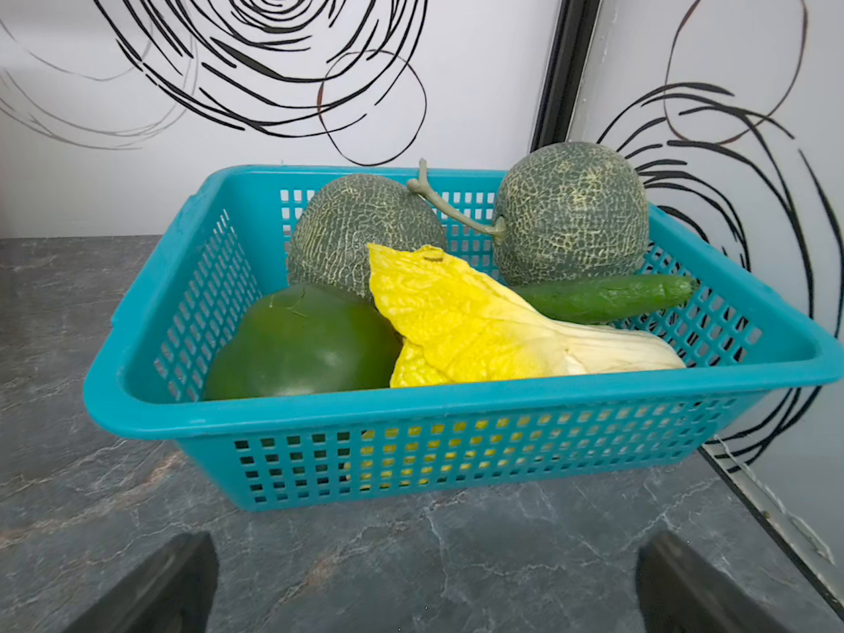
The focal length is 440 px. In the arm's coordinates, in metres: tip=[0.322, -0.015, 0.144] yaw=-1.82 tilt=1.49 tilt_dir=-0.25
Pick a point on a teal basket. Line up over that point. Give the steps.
Teal basket: at (490, 403)
Where the gripper would land: below the picture
Gap right in the picture: about 0.025 m
Gap up in the picture: about 0.075 m
Picture right, in the arm's axes = (cos(yaw), sin(yaw)) = (cos(-1.82), sin(-1.82)) = (-0.247, -0.969)
Picture up, in the arm's axes = (-sin(yaw), cos(yaw)) = (0.969, -0.247)
Move = gap right * picture right + gap up * picture up = 0.025 * (-0.247, -0.969) + 0.075 * (0.969, -0.247) = (0.066, -0.043) m
Goal = tip + move = (0.322, -0.015) + (0.066, -0.043) = (0.388, -0.058) m
Distance to move = sqrt(0.066^2 + (-0.043)^2) = 0.079 m
Lined up already (within 0.02 m)? 0.079 >= 0.02, so no
